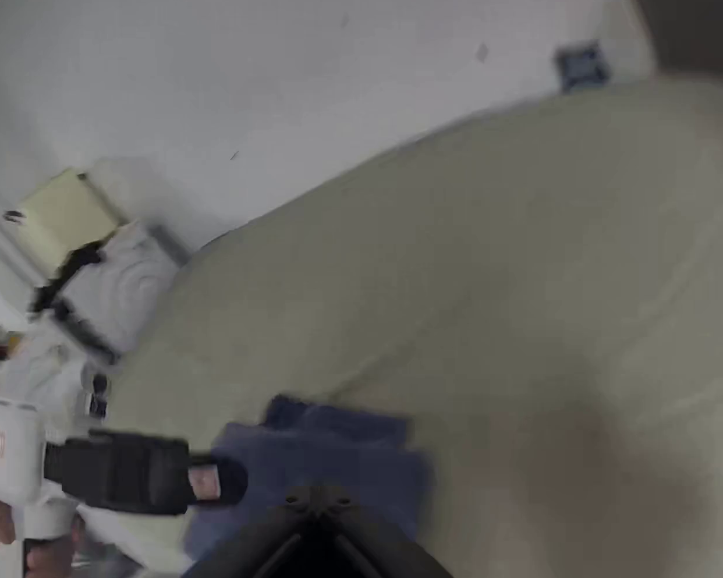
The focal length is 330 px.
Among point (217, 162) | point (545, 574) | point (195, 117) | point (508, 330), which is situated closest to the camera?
point (545, 574)

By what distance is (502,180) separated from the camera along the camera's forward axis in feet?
1.634

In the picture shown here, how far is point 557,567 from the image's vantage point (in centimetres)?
13.0

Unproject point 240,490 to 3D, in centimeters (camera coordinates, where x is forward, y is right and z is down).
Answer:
(16.4, -7.1, 12.0)

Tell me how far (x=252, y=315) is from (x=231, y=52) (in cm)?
101.6

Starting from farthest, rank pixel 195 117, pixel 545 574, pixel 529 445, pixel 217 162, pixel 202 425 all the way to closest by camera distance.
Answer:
pixel 217 162 > pixel 195 117 > pixel 202 425 > pixel 529 445 > pixel 545 574

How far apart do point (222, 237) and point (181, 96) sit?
65.1 centimetres

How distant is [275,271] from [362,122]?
2.287 ft

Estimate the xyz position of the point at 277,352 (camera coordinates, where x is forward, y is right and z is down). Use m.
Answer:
(0.437, -0.114, 0.086)

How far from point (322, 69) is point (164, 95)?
0.668 meters

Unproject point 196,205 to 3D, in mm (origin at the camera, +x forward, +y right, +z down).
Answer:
(1400, -755, -415)

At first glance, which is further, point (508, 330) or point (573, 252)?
point (573, 252)

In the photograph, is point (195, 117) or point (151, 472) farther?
point (195, 117)

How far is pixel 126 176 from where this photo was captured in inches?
52.35

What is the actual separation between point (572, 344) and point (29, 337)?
142.8 cm

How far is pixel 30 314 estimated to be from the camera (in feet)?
3.697

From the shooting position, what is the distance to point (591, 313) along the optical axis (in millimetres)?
250

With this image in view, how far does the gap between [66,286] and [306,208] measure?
1015 mm

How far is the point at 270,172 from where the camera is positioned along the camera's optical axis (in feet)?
4.103

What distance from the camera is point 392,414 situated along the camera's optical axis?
27.5 cm

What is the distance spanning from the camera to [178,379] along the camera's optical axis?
55.8 cm

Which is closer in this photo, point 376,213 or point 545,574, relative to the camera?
point 545,574

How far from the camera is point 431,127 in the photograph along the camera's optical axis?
1.043 meters
